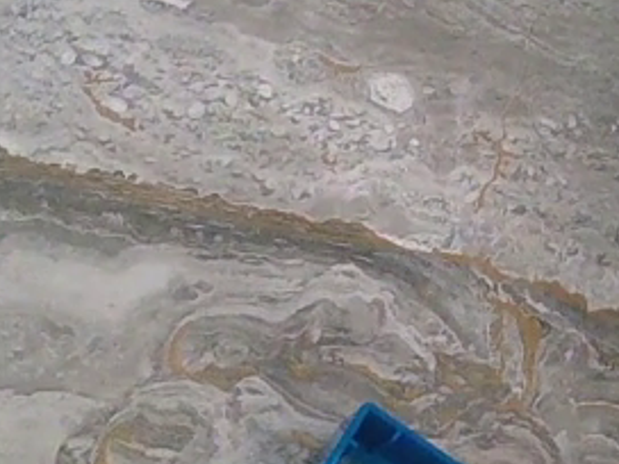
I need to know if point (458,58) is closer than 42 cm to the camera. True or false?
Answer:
True
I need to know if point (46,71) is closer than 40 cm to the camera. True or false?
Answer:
True
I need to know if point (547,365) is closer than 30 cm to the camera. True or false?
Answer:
True
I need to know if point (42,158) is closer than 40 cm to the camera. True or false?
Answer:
True
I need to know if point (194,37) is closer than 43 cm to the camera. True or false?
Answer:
True
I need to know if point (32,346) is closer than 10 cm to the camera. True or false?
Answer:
False
